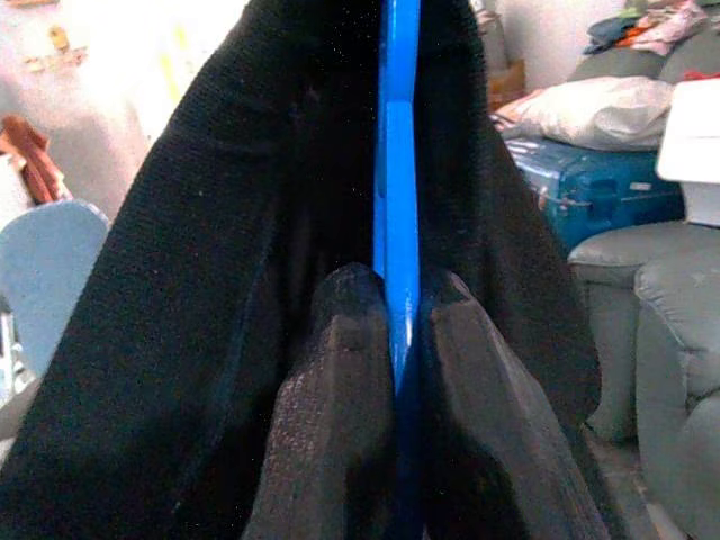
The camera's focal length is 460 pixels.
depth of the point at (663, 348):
75.6 centimetres
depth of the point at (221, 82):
9.8 centimetres
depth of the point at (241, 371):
10.8 centimetres
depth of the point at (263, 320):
11.2 centimetres
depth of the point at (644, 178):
97.7 centimetres
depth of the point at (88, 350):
8.6 centimetres
